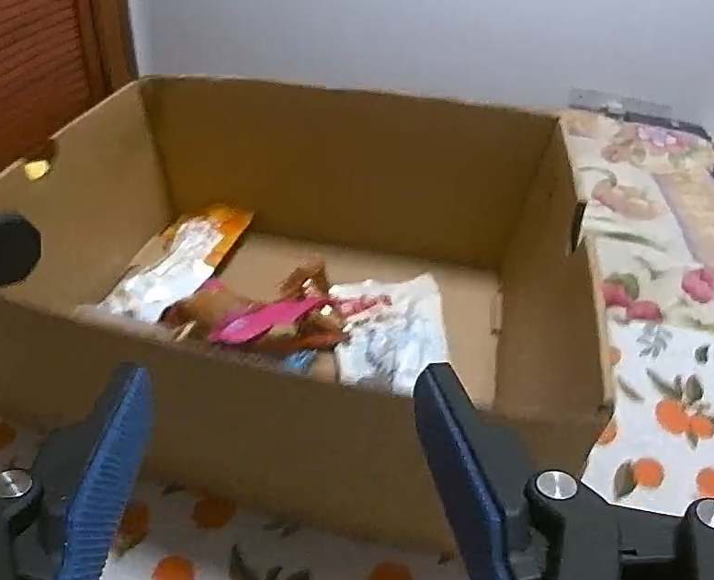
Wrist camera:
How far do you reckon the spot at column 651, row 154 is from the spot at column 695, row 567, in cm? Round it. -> 134
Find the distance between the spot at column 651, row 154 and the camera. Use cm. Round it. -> 118
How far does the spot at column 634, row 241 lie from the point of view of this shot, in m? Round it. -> 0.93
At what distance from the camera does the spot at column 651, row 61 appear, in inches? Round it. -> 71
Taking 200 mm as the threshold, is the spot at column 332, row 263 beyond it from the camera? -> yes
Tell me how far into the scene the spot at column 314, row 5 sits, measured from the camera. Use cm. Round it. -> 194
